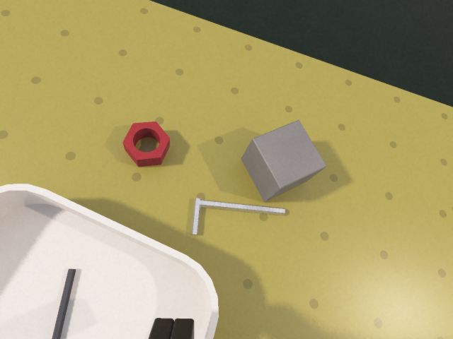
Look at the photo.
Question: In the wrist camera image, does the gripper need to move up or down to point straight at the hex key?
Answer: up

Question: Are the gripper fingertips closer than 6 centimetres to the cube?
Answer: No

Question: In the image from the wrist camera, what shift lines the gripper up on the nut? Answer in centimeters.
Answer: left 3.5, up 7.5

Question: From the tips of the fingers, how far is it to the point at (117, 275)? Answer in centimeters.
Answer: 6.5

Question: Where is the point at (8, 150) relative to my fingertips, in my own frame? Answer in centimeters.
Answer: left 11.5, up 6.6, forward 8.0

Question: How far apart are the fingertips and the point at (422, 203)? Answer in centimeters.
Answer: 20.2

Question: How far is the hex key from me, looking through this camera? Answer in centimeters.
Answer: 20.8

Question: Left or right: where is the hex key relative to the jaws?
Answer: right

